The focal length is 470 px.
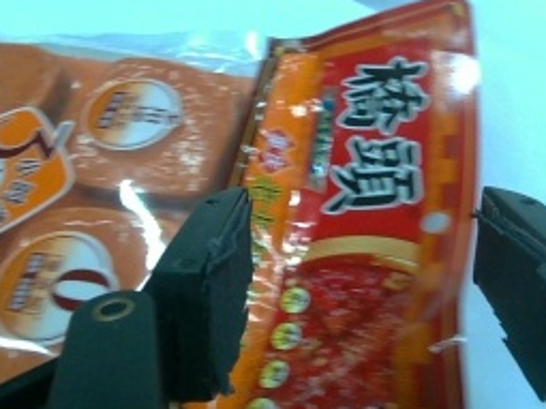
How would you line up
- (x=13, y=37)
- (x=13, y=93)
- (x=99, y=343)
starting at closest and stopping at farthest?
1. (x=99, y=343)
2. (x=13, y=93)
3. (x=13, y=37)

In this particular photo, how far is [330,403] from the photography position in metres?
0.13

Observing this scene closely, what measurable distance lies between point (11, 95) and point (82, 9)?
0.284 ft

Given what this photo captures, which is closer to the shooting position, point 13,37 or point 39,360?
point 39,360

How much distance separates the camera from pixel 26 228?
15.9cm

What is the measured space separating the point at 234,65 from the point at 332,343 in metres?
0.12

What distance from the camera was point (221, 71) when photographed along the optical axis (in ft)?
0.62

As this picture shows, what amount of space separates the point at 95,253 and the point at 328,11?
162mm

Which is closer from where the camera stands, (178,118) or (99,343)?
(99,343)

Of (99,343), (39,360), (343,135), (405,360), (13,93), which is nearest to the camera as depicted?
(99,343)

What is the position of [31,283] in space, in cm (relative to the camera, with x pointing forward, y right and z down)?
(15.0, -7.3, 2.4)

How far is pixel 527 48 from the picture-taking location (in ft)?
0.66

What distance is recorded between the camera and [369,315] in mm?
121

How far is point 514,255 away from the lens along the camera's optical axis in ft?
0.27

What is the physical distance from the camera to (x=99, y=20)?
24.9 centimetres

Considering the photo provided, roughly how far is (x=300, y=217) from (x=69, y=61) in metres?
0.12

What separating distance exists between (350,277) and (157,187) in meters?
0.07

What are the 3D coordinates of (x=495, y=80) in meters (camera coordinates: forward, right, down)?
(0.197, 0.099, -0.056)

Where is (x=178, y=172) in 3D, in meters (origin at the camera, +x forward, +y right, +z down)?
(0.165, -0.032, -0.011)

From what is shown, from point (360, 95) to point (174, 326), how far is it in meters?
0.12

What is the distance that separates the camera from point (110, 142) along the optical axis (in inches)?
6.84

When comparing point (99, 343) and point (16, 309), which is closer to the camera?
point (99, 343)

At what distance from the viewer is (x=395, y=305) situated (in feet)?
0.39
